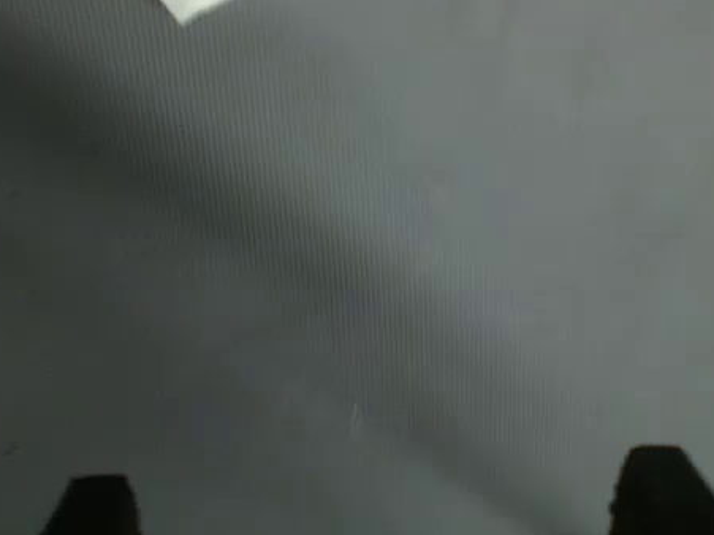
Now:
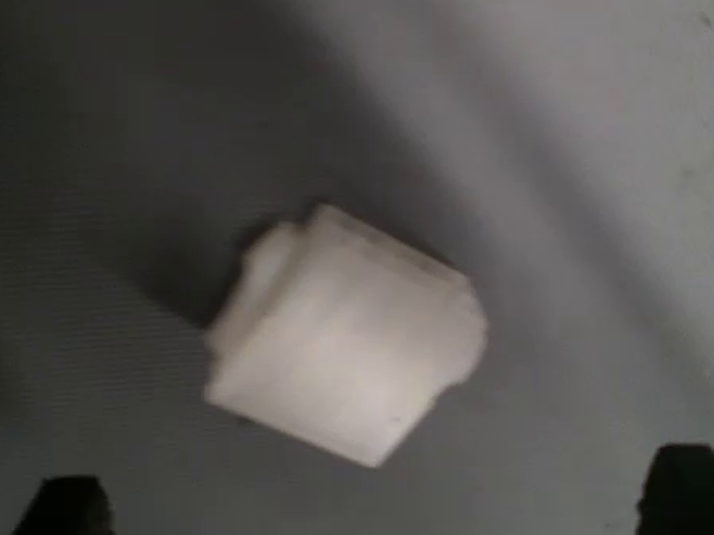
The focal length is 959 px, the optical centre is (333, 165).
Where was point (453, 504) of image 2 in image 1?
[307, 25]
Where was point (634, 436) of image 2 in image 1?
out of view
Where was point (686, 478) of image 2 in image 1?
on the gripper
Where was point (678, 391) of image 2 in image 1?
out of view
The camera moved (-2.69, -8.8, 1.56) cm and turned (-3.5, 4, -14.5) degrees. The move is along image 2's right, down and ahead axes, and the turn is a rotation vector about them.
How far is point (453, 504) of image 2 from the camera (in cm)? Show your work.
In image 1: (307, 25)
Lens distortion: small
Corrected for the turn = (307, 25) rotated by (3.5, -4, 14.5) degrees = (284, -46)
Disparity in y = -46 - 504 = -550 px
Pixels from centre = -46 - 165 = -211 px
Depth = (focal length · move down - pixels from centre · move ahead) / disparity = (959 · (-8.8) - (-211) · 1.56) / (-550) = (-8439.2 - (-329.16)) / (-550) = -8110.04 / (-550) = 14.7 cm
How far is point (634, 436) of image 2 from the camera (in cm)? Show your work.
In image 1: out of view, so can't triangulate
Depth ≈ 14.8 cm
